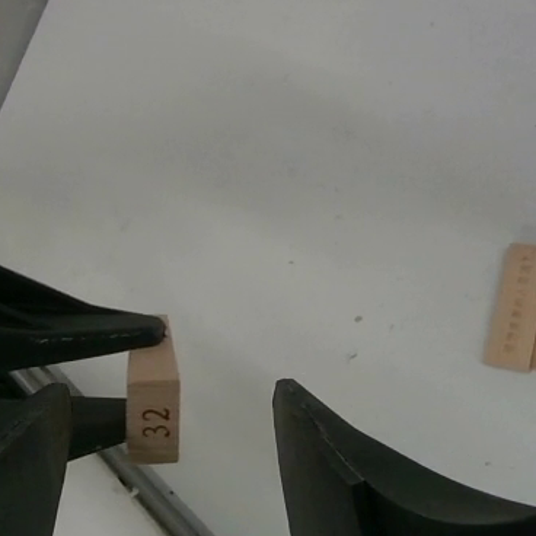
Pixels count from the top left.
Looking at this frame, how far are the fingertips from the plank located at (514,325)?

~272 mm

